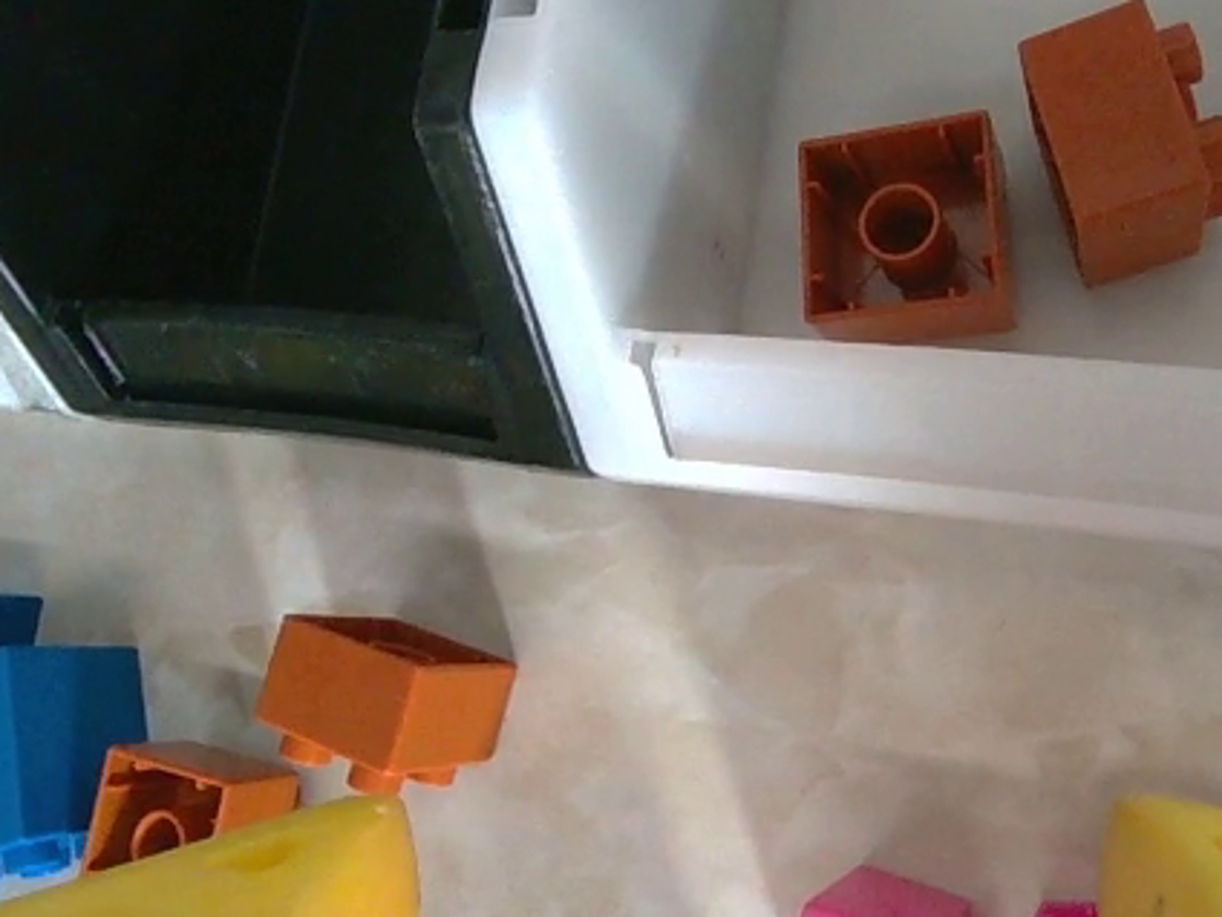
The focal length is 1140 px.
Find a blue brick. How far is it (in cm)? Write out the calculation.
Position in the image: (7, 733)
Edges: (23, 647), (23, 869)
Apparent size = 869 − 647 = 222 px
True size ≈ 4.3 cm
Depth = focal length × true size ÷ apparent size = 1140 × 4.3 ÷ 222 = 22.1 cm
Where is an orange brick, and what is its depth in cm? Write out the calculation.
Position in the image: (390, 696)
Edges: (270, 673), (497, 740)
Apparent size = √((497 − 270)² + (740 − 673)²) = 237 px
True size ≈ 4.2 cm
Depth = focal length × true size ÷ apparent size = 1140 × 4.2 ÷ 237 = 20.2 cm
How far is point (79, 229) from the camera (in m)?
0.216
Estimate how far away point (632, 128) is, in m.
0.167
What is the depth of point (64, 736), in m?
0.229
